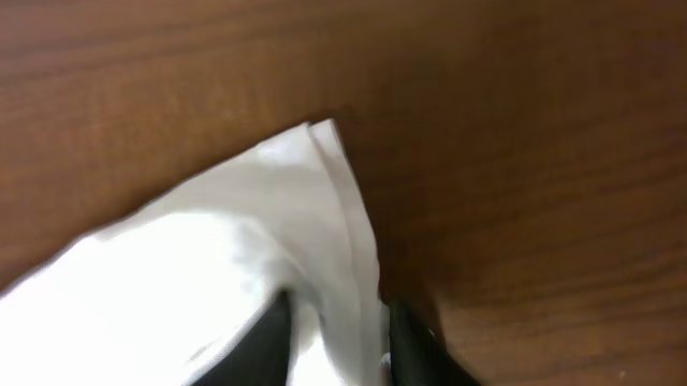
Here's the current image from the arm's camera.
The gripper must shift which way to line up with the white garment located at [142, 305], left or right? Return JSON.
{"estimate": "left"}
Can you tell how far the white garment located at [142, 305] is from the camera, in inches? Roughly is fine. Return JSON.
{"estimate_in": 5}
